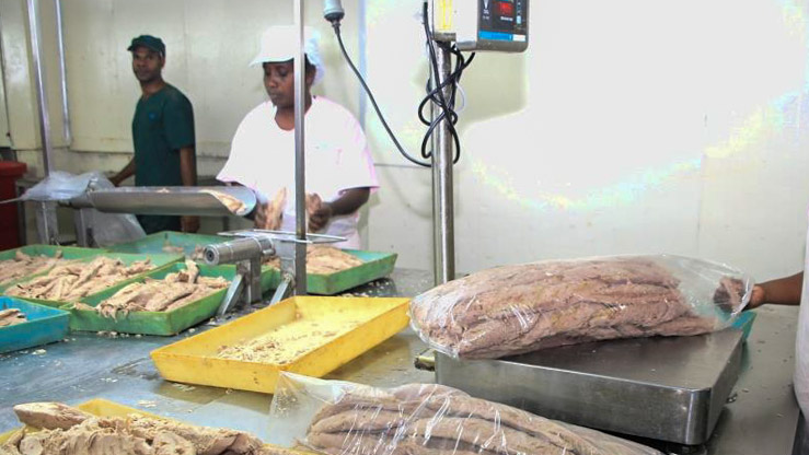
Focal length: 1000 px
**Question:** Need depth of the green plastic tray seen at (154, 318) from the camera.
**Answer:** approx. 220.7 cm

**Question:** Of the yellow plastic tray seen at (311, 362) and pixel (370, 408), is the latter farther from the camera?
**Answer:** no

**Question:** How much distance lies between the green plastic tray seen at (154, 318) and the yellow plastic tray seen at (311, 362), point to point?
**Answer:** approx. 53.3 cm

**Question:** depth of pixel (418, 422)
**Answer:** approx. 150.5 cm

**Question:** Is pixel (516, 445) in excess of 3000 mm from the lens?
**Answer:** no

